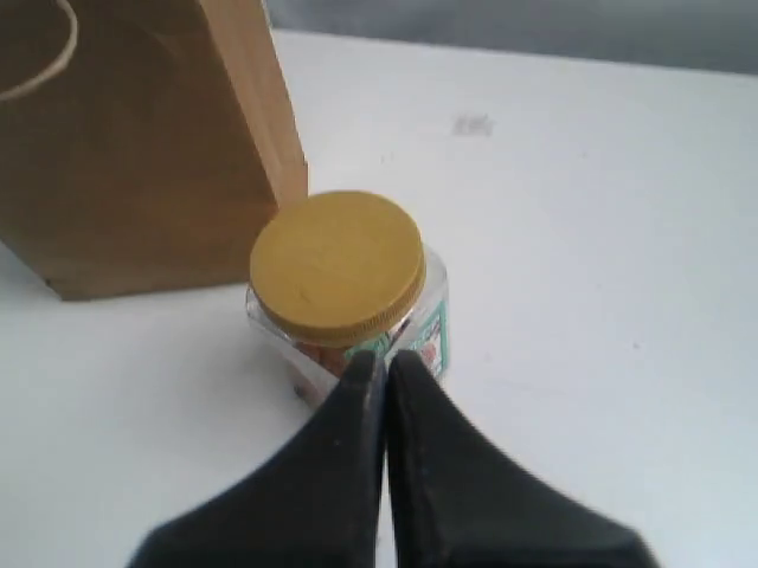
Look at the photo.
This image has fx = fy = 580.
Prompt: Fingertips to the bag at x=143, y=142, what's the distance?
A. 31.0 centimetres
B. 48.5 centimetres
Response: A. 31.0 centimetres

Prompt: To get my fingers lined up with the jar at x=345, y=290, which way and how far do I move sideways? Give it in cm.
Response: left 1.6 centimetres

Prompt: Tell me the along-axis distance from the gripper's tips to the jar at x=345, y=290.
A. 9.3 centimetres
B. 17.0 centimetres
C. 5.1 centimetres
D. 2.8 centimetres
Response: B. 17.0 centimetres

